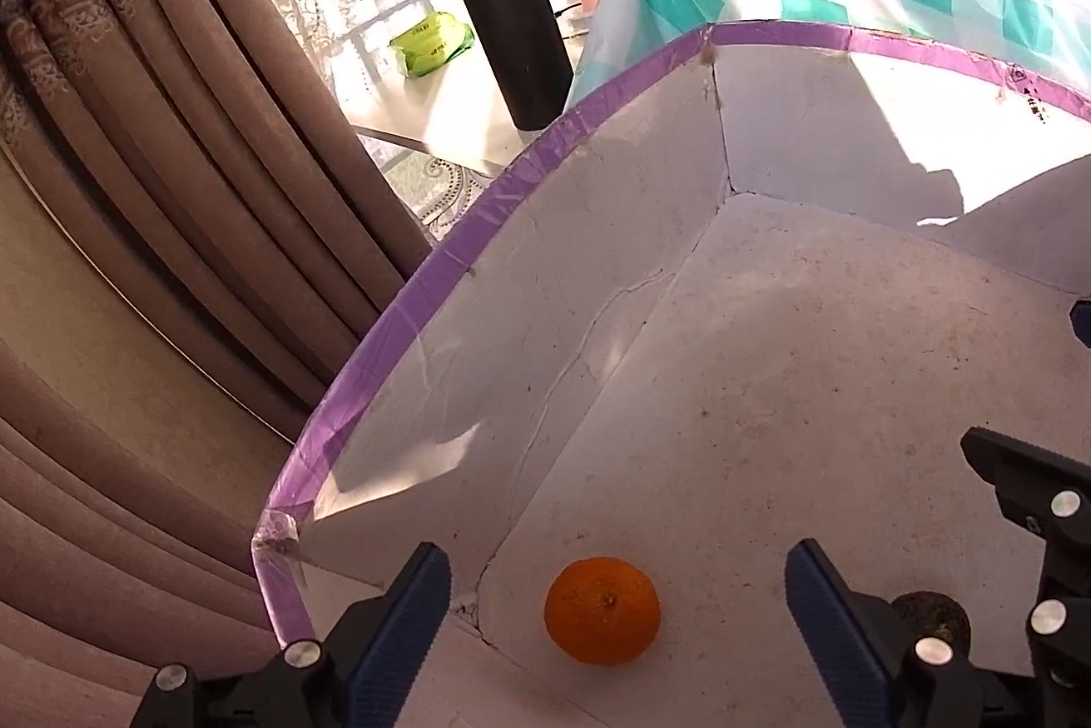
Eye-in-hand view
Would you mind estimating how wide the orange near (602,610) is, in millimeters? approx. 42 mm
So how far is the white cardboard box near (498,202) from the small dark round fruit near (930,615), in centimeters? approx. 20.4 cm
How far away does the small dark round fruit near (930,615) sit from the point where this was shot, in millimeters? approx. 135 mm
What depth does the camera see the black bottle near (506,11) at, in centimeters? approx. 29.7 cm
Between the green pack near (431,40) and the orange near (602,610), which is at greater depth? the green pack
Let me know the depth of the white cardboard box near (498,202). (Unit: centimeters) approx. 16.8 cm
